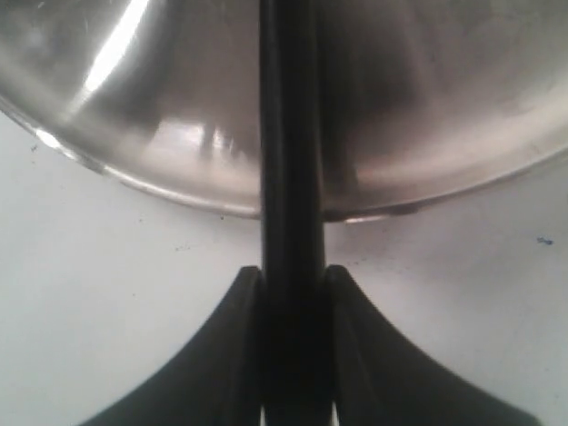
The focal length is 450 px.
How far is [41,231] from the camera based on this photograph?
0.515 ft

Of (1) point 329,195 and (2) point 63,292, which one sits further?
(2) point 63,292

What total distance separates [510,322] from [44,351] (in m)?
0.163

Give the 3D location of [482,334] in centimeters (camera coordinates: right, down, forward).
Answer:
(6.1, 3.8, 14.2)

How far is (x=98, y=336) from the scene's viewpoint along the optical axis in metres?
0.166

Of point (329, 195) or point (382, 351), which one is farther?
point (329, 195)

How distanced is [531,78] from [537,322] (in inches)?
2.86

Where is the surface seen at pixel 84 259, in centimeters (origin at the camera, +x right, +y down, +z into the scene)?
(-6.9, 1.6, 15.7)

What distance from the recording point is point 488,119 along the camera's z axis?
0.121m

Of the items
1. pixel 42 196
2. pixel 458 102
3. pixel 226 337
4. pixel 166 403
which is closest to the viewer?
pixel 166 403

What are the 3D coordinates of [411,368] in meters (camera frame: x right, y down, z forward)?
(0.021, 0.026, 0.077)

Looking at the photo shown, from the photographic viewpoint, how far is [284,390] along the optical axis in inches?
3.99

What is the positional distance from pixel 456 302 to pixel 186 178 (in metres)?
0.091

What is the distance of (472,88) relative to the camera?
11.9cm

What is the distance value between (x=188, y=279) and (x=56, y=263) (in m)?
0.048

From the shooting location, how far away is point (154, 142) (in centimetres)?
13.5

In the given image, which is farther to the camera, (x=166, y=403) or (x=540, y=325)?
(x=540, y=325)

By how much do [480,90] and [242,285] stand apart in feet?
0.266

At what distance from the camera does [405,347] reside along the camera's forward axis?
8.5 cm

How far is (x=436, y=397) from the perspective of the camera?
6.7 cm

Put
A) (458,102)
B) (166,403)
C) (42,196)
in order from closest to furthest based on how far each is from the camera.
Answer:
(166,403)
(458,102)
(42,196)

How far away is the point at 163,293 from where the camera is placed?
0.156 m

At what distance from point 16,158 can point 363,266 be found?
0.119 metres
